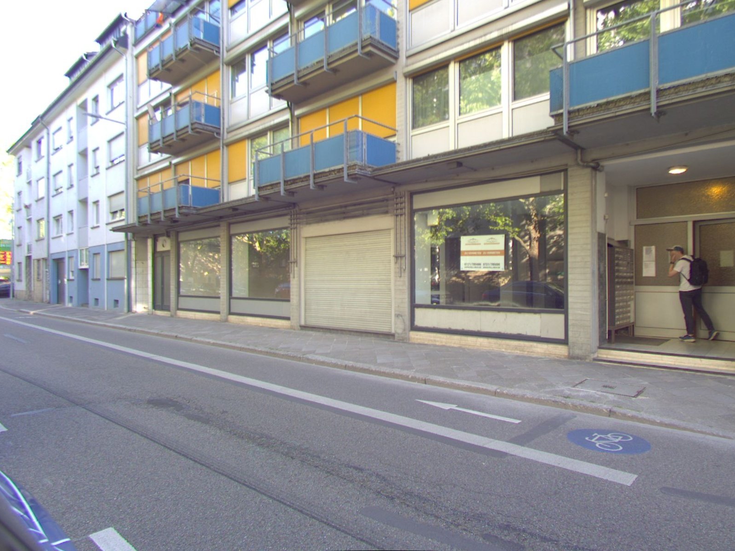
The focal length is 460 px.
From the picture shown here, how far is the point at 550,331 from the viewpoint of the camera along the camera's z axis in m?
8.20

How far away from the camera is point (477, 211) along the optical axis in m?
10.3

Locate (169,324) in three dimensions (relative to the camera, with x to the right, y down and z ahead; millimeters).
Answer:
(-7025, 1688, 16643)

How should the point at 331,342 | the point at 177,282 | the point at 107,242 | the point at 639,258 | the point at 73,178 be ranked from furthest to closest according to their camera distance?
1. the point at 73,178
2. the point at 107,242
3. the point at 177,282
4. the point at 331,342
5. the point at 639,258

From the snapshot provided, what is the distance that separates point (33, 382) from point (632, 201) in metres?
11.3

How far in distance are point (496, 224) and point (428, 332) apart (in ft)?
19.4

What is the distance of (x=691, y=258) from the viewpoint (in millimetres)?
8203

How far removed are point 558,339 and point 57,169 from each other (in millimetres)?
34076

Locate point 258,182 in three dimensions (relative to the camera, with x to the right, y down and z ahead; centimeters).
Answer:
(-282, -235, 1203)

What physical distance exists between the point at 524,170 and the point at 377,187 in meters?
3.65

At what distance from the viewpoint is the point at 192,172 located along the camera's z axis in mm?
17752

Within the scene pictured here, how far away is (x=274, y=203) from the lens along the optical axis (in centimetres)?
1314

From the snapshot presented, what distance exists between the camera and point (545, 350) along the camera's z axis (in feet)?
26.9

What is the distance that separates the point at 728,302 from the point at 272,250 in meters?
17.8

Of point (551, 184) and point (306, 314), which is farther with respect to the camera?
point (306, 314)

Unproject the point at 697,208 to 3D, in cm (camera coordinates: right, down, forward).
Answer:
(637, -126, 857)

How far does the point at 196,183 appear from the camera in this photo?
57.6ft

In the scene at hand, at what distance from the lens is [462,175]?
9358 mm

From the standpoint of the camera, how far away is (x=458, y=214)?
10.8m

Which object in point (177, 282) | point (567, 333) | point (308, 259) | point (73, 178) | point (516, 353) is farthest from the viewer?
point (73, 178)

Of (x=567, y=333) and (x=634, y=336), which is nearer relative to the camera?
(x=567, y=333)

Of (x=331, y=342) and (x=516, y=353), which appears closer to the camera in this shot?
(x=516, y=353)

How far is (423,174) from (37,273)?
36.3 meters
